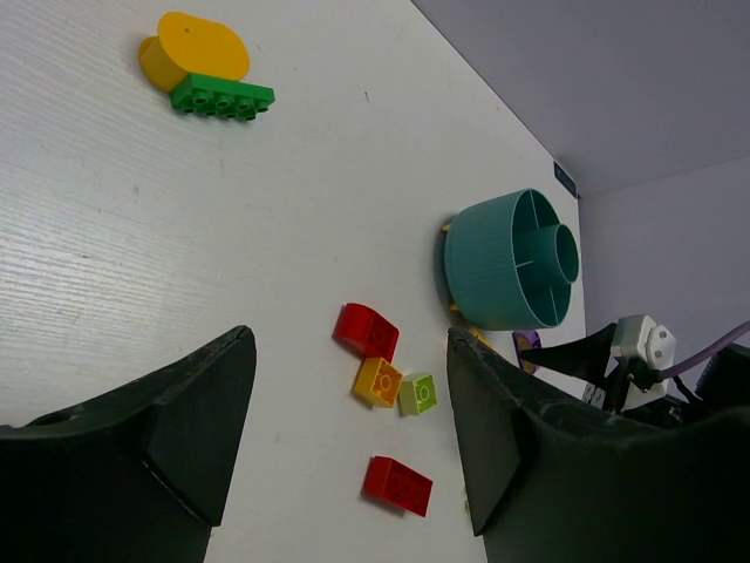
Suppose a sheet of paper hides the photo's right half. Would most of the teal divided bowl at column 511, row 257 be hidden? yes
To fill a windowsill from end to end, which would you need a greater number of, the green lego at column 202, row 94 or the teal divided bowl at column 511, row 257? the green lego
